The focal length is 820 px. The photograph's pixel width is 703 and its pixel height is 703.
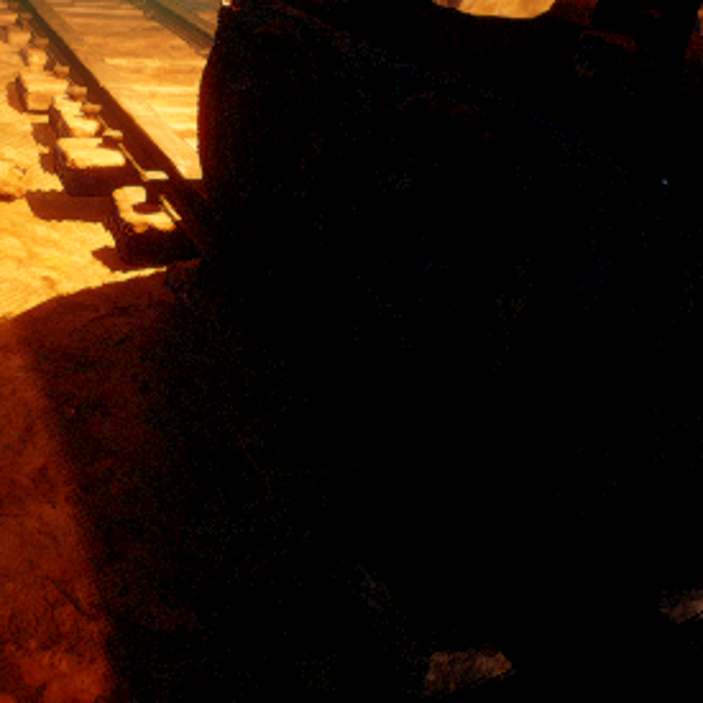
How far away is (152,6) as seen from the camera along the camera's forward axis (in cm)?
407

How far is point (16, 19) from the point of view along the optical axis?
3.49 m

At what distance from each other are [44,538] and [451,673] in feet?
1.58

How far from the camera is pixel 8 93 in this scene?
2.70 meters

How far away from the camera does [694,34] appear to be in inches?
39.1

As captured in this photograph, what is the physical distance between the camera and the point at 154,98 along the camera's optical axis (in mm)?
2653

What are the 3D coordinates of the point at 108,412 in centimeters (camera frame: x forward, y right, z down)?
(122, -37, 9)

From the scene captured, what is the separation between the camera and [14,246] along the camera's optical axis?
5.89 ft

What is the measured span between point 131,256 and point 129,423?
0.66 m

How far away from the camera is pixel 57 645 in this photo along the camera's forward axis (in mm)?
936

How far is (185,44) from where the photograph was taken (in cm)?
357

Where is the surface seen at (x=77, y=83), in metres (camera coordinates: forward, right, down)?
(2.61, -0.95, -0.93)

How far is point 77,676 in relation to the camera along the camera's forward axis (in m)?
0.91

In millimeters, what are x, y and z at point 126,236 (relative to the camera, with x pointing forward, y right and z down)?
(1754, -505, -255)

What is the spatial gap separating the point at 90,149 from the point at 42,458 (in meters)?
1.23
